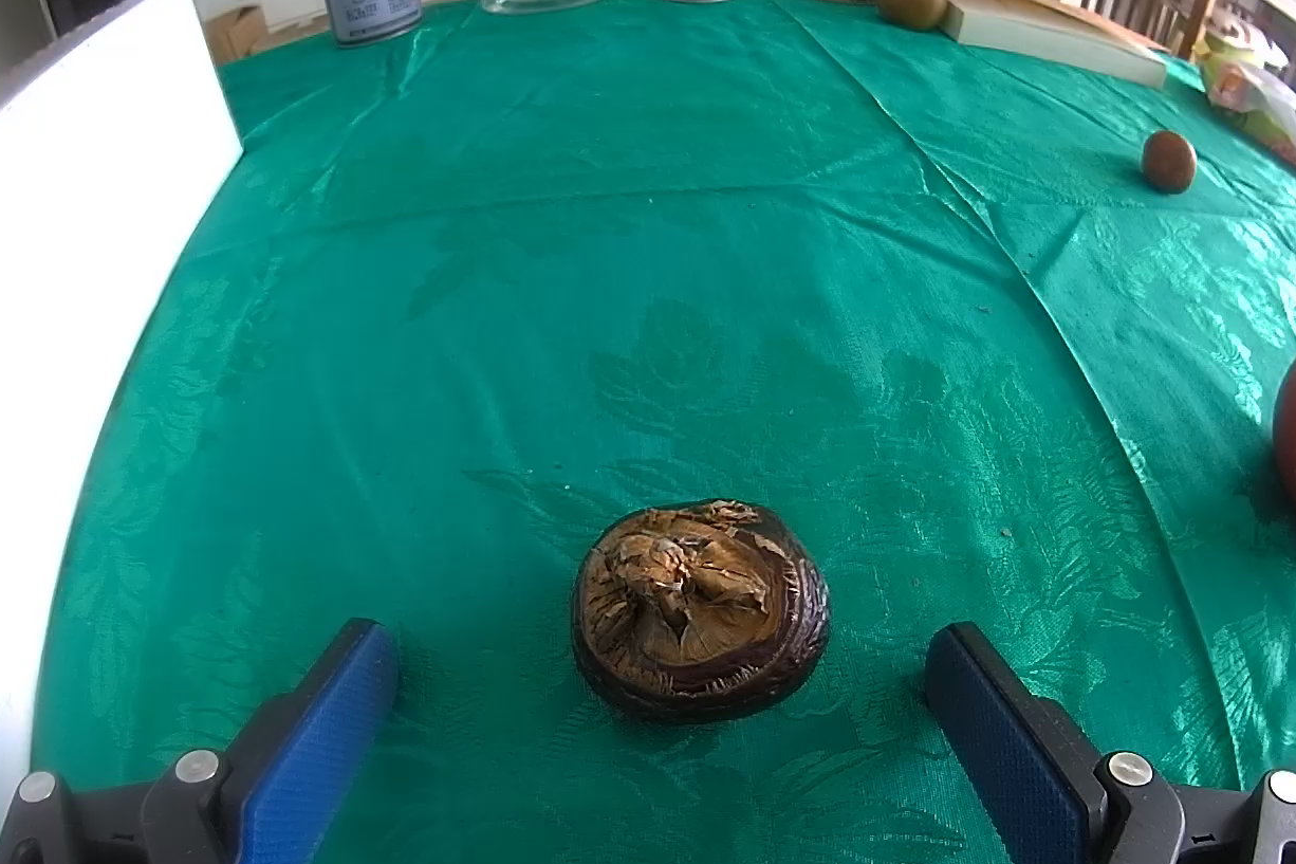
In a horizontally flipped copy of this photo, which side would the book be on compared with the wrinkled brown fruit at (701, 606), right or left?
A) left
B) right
A)
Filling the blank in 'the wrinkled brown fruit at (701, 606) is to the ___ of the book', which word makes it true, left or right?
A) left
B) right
A)
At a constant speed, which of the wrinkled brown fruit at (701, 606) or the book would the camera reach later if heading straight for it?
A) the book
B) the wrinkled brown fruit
A)
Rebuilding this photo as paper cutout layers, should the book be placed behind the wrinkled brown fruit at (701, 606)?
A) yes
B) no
A)
